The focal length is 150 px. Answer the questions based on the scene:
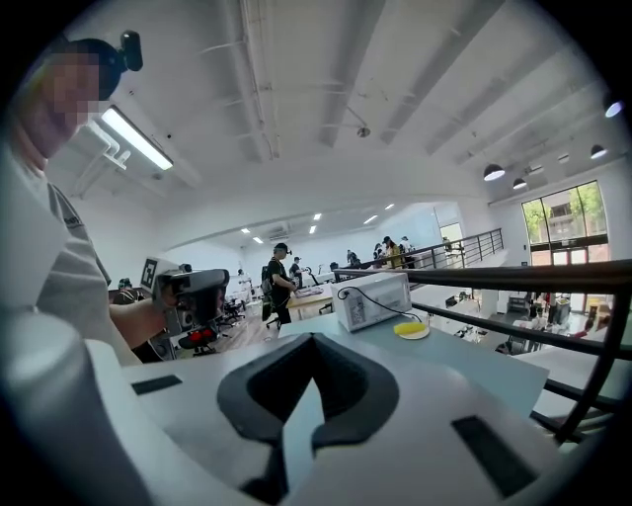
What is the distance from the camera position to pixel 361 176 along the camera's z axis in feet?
8.834

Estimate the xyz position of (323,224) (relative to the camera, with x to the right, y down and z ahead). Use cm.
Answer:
(22.7, -102.5, 493.4)

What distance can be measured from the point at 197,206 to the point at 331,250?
12.939 ft

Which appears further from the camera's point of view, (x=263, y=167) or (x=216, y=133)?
(x=263, y=167)

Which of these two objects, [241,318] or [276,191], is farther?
[241,318]

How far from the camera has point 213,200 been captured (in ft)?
7.634

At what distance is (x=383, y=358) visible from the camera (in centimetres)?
48.0

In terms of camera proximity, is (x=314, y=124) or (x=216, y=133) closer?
(x=216, y=133)

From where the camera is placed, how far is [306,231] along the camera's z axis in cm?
495.0

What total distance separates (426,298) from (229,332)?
14.524 feet

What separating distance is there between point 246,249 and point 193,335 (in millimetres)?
3535

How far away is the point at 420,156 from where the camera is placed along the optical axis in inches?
115.79

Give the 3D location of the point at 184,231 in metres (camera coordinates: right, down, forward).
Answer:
(-2.502, -0.447, 2.252)

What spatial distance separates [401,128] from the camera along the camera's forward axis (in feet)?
7.421

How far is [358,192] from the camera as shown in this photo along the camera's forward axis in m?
2.677

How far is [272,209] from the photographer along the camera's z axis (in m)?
2.470

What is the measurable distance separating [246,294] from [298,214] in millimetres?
3650

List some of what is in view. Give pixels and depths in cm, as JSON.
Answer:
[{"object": "corn cob", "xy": [409, 327], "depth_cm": 61.2}]
